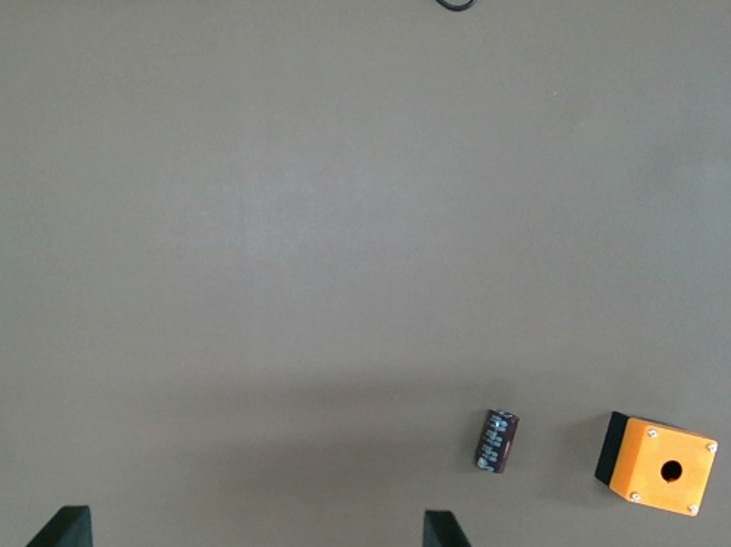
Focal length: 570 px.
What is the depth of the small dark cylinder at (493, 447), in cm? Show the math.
Real span ≈ 6.4 cm
Opposite edges: (487, 469), (505, 410)
Apparent span = sqrt((505 - 487)^2 + (469 - 410)^2) = 62 px
Depth = focal length * real span / apparent span = 570 * 6.4 / 62 = 58.8 cm
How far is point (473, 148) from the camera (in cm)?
58.7
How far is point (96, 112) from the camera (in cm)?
59.5
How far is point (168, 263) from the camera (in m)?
0.603
